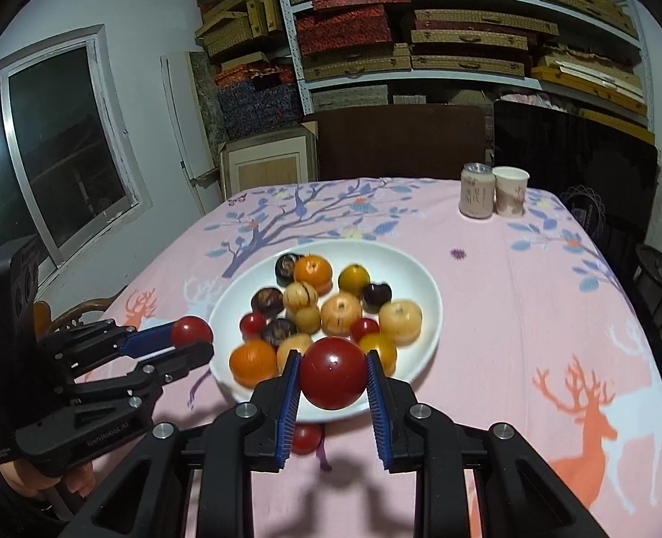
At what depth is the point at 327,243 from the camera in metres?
0.393

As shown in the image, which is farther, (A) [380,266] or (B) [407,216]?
(B) [407,216]

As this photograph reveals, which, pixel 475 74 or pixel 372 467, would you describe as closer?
pixel 372 467

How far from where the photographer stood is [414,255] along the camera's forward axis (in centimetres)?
39.7

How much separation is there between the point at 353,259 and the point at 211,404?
0.254 metres

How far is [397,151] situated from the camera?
1.248 metres

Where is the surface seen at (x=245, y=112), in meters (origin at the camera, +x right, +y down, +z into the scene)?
(-0.529, -0.977, 1.483)

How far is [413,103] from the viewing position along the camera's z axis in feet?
3.717

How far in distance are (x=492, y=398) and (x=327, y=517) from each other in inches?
6.83

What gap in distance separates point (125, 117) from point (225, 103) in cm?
67.5

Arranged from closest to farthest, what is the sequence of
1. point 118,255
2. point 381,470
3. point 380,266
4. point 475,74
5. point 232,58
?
point 381,470, point 380,266, point 475,74, point 118,255, point 232,58

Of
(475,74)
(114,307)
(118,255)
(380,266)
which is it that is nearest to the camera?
(380,266)

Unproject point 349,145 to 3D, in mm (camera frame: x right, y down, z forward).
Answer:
(89, -624, 1316)

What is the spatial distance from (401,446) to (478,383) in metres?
0.200

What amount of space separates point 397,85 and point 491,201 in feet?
3.435

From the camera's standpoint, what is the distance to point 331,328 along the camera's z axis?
28.0 cm

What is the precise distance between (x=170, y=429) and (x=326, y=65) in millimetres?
1490

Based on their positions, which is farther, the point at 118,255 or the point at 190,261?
the point at 118,255

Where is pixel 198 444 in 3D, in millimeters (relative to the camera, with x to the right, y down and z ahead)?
(-39, 51, 64)

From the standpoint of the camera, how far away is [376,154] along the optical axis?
4.236ft

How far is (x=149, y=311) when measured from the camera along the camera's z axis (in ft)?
1.276

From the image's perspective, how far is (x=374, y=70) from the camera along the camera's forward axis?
1.069 meters

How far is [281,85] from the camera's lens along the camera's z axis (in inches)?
52.02
